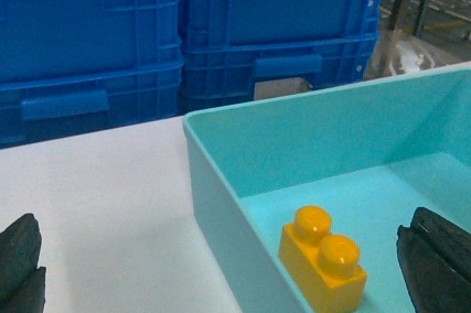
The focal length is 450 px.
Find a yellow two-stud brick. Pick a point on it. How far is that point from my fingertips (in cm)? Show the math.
Where the fingertips would meet: at (226, 219), depth ≈ 10.0 cm
Yellow two-stud brick: at (320, 259), depth ≈ 29.2 cm
Ahead = object depth - fingertip depth = 29.2 - 10.0 = 19.2 cm
Right of the fingertips ≈ 7.9 cm
Down from the fingertips ≈ 7.0 cm
Total distance = √(ahead² + right² + down²) = √(19.2² + 7.9² + 7.0²) = 21.9 cm
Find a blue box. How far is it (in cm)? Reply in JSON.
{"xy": [79, 2], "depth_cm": 48.9}
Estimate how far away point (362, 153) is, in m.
0.450
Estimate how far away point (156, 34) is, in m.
0.541
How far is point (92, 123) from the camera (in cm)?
56.2
